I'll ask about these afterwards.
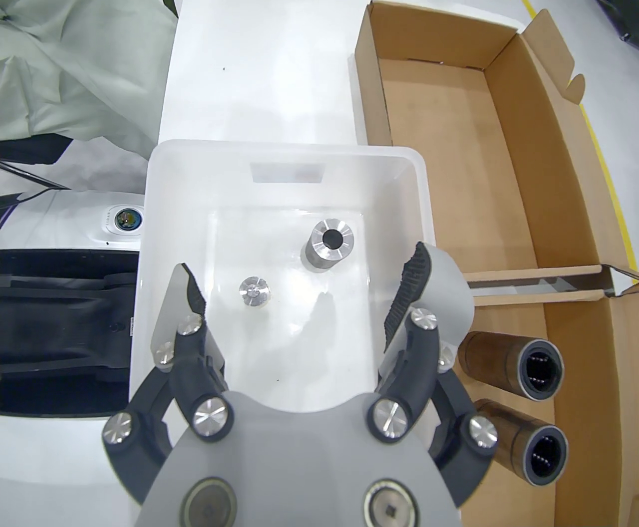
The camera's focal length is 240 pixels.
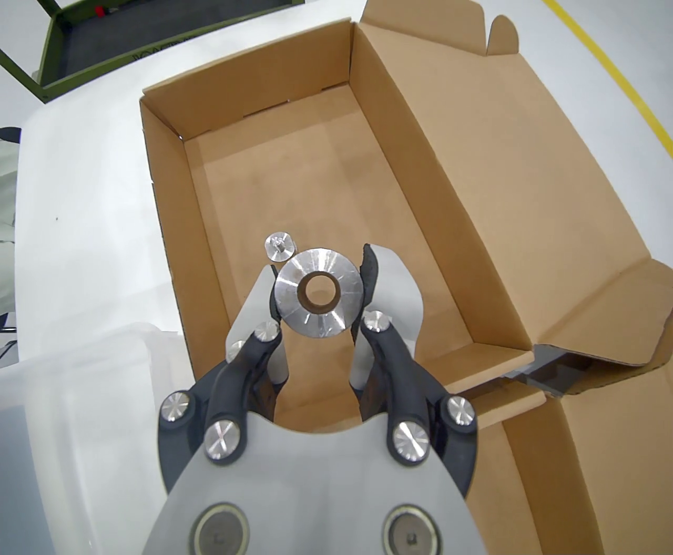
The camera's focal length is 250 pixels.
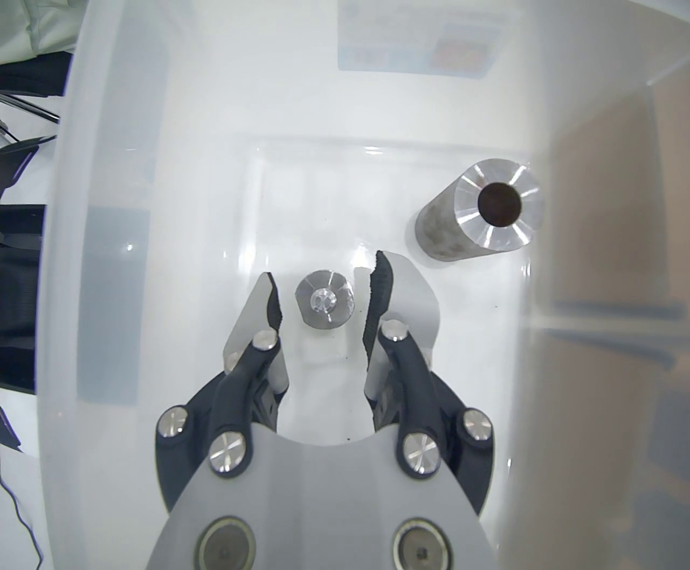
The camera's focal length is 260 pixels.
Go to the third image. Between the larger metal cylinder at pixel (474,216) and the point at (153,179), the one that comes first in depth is the larger metal cylinder at pixel (474,216).
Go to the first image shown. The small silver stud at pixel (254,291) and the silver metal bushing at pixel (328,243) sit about 7.4 cm from each other.
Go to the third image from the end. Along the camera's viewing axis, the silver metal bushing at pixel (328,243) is 21.1 cm out.
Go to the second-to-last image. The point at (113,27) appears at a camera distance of 61.3 cm.
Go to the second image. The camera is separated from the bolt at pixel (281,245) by 19.7 cm.
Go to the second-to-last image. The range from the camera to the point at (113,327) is 24.6 cm.
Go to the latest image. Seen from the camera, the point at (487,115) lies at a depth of 15.1 cm.
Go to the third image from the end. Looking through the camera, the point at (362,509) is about 4.4 cm away.
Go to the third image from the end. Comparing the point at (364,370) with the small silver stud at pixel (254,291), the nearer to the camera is the small silver stud at pixel (254,291).
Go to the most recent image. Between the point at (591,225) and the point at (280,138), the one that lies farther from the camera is the point at (280,138).
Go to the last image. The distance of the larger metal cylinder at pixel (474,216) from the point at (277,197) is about 10.7 cm.
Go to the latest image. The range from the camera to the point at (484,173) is 10.0 cm.
